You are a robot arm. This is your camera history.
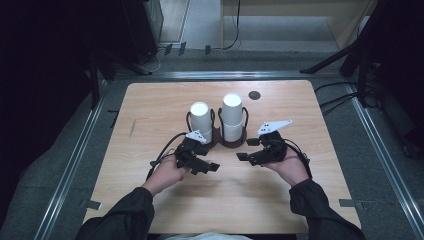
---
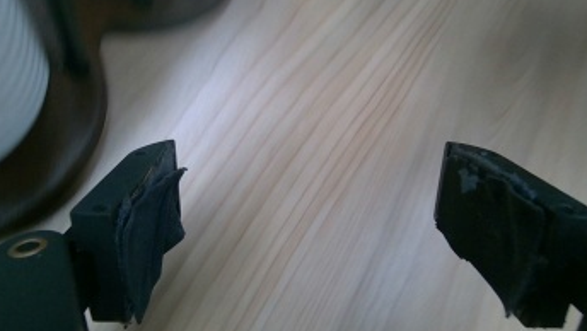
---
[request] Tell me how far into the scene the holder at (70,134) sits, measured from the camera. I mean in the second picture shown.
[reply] Close to 0.123 m.
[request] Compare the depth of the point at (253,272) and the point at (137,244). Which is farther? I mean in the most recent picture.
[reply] It's the point at (253,272).
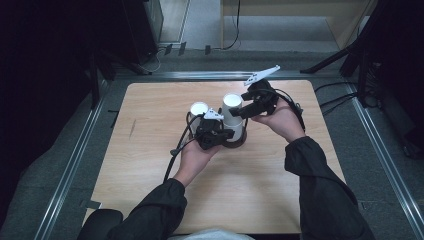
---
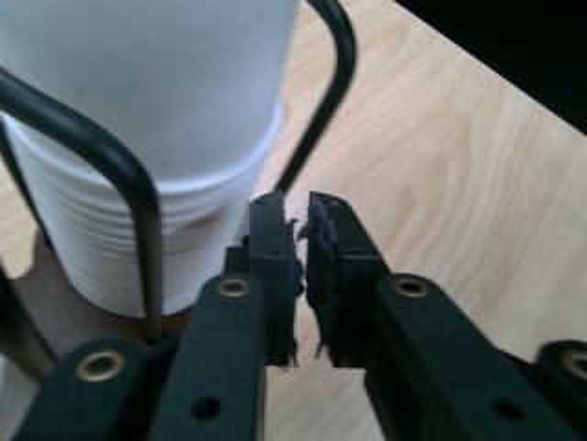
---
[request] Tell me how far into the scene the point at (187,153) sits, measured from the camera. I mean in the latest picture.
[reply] Its depth is about 0.092 m.
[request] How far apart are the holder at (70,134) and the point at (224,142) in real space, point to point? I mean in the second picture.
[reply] About 0.057 m, straight-line.
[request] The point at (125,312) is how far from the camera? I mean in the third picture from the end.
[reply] I'd estimate 0.068 m.
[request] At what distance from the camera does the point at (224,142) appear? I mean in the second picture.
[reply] Roughly 0.155 m.
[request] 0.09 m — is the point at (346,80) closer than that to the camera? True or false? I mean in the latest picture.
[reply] false
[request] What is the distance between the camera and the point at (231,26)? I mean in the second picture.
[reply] I'd estimate 0.180 m.
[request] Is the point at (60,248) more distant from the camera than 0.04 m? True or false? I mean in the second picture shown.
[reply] true
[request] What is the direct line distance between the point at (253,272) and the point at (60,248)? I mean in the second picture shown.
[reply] It's about 0.086 m.
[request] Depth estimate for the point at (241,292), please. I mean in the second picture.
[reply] 0.134 m.
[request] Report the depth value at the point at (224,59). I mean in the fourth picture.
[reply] Maybe 0.077 m.
